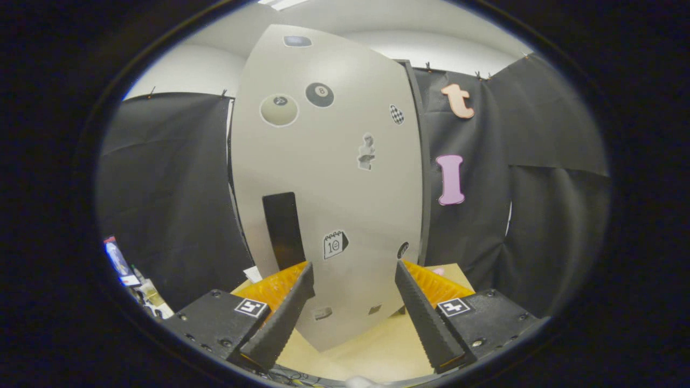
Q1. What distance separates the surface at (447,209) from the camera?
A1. 93.6 cm.

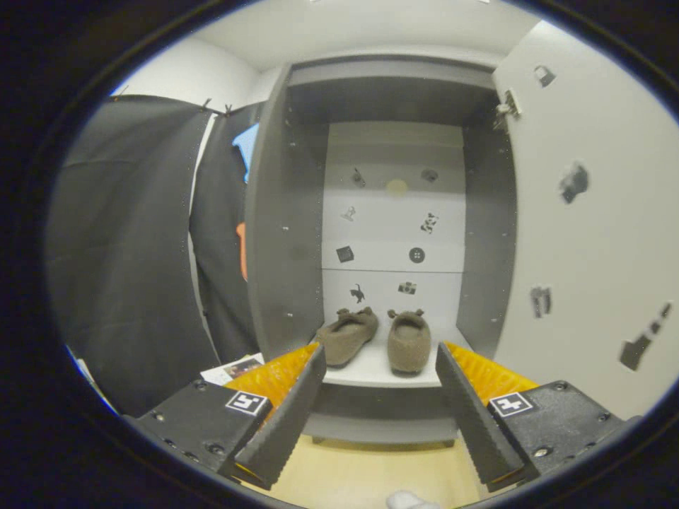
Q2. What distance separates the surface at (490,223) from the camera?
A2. 35.9 cm.

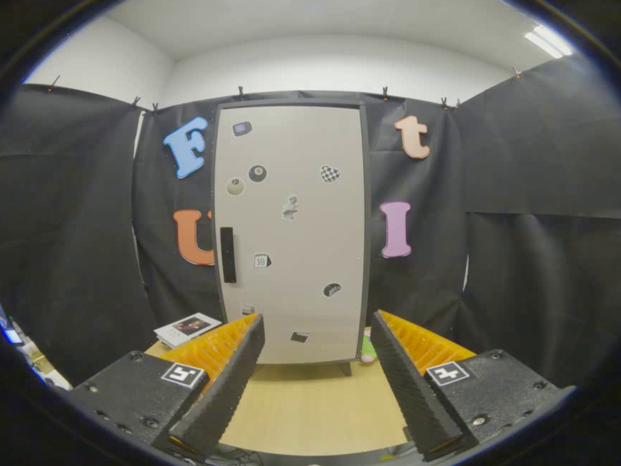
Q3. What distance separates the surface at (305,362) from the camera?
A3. 59.4 cm.

